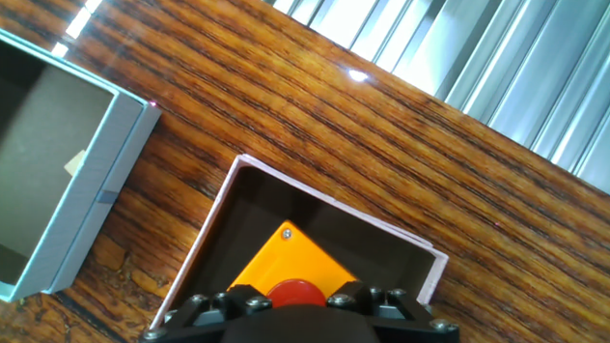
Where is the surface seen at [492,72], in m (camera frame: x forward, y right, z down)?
(0.356, 0.153, -0.080)

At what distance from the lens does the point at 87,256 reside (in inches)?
13.68

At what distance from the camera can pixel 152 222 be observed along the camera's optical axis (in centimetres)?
34.8

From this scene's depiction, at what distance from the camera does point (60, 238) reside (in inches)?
11.54

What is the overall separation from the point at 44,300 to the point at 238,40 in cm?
25.7

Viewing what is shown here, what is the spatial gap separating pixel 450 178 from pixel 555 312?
0.13 m

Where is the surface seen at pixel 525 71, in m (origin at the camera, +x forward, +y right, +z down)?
(0.356, 0.180, -0.081)

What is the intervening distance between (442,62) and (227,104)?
0.18m

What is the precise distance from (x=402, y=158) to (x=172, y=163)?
7.28 inches

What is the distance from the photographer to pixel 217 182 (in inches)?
13.78

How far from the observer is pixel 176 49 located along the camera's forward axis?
14.05 inches

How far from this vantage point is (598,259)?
344 mm

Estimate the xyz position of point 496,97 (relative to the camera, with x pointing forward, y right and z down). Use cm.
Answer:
(35.5, 15.6, -6.0)

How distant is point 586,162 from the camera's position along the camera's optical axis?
351 millimetres

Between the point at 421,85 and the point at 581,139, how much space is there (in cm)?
13.6

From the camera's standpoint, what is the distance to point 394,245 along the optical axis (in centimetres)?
33.9

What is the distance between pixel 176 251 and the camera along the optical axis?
34.7 centimetres

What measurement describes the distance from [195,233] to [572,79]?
330mm
